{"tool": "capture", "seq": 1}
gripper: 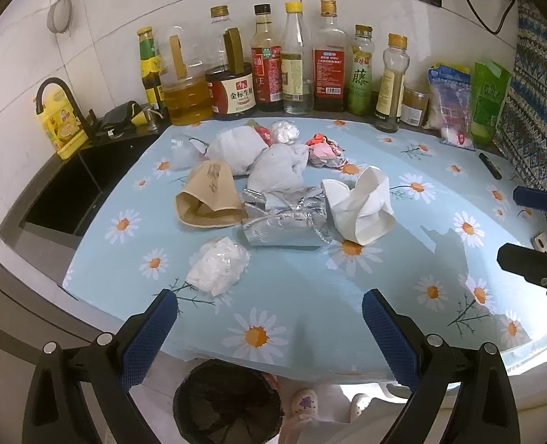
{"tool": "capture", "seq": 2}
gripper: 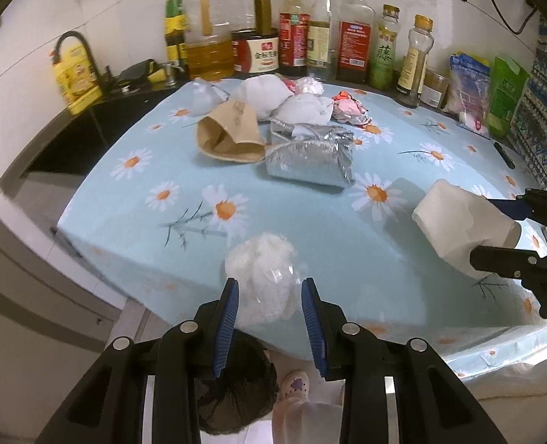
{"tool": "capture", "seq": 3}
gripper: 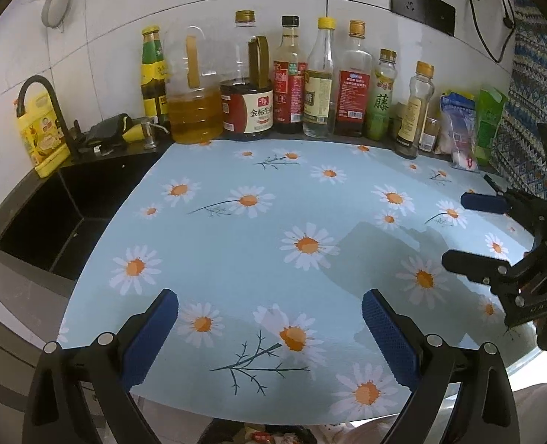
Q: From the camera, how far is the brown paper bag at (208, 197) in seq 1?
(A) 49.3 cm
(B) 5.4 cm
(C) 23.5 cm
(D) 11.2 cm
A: C
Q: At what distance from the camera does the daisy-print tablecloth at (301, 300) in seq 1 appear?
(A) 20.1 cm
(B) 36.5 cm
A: A
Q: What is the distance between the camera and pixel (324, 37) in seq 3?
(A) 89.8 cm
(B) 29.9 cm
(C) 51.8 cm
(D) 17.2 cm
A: B
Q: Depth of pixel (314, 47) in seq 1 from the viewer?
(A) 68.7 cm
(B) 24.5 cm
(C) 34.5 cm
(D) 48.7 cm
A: C
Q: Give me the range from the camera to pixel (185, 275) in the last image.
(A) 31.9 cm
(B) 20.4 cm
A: B
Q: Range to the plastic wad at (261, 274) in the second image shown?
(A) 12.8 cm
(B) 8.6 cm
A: A
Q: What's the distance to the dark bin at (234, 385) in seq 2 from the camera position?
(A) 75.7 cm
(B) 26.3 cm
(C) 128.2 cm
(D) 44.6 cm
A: D
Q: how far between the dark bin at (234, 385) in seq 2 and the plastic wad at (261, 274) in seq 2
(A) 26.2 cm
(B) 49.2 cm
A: B
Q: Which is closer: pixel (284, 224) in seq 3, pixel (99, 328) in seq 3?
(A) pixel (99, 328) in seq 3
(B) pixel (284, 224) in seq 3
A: A
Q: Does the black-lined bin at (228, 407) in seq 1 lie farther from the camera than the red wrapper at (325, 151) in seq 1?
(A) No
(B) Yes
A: B
